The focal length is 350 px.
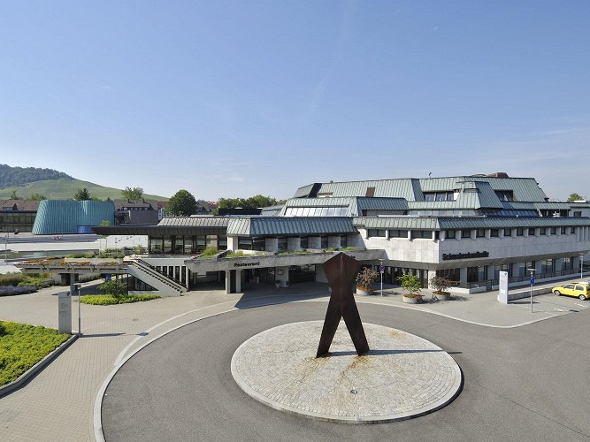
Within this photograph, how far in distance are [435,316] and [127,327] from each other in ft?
81.2

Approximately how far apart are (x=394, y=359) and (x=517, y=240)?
34666 mm

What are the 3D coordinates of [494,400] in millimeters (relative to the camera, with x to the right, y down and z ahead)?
(9049, 8164, 16008)

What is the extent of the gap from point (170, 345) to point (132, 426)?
8.87 m

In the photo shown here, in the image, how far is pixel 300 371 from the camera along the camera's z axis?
18.5 metres

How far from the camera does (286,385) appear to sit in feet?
55.7

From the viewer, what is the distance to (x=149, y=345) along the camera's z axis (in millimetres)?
22566

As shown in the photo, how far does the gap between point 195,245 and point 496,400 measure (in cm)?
3669

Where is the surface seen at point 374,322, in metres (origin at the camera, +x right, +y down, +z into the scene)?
(6.34, 8.09, 28.04)

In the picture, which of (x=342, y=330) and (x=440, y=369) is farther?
(x=342, y=330)

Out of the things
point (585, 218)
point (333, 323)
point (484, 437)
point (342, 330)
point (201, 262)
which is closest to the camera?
point (484, 437)

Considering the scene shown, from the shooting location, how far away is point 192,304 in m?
33.7

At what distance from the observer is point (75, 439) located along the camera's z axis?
42.6ft

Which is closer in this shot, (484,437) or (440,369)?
(484,437)

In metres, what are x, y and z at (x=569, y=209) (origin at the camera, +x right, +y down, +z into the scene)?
(46.26, -1.98, 59.85)

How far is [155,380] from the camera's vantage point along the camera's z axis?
17.6 meters

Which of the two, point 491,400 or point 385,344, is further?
point 385,344

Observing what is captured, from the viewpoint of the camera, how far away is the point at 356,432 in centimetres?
1369

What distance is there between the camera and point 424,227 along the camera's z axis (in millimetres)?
39302

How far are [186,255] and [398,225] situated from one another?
1023 inches

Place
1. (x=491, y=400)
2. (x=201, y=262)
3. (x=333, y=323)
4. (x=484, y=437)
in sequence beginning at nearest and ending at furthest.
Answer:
(x=484, y=437) → (x=491, y=400) → (x=333, y=323) → (x=201, y=262)

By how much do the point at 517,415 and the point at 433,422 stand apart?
3711 mm

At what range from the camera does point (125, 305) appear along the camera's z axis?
33392mm
